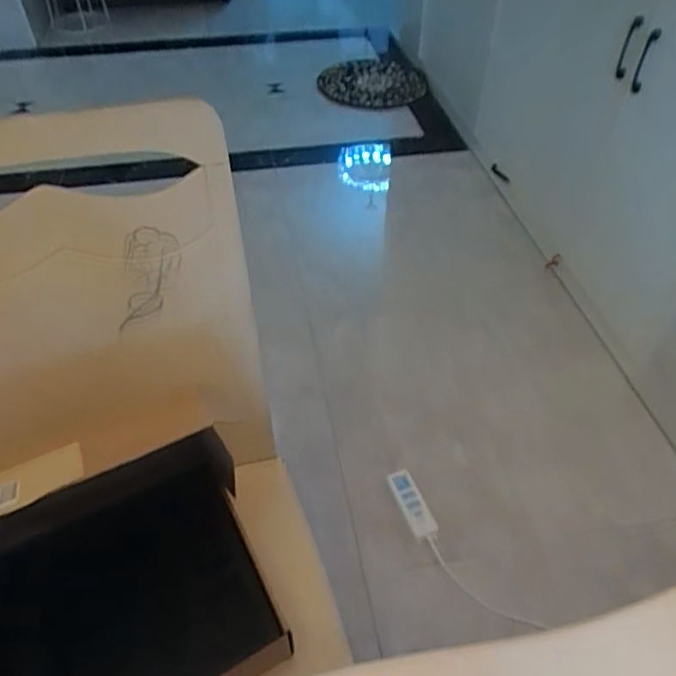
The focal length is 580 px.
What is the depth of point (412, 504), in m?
1.225
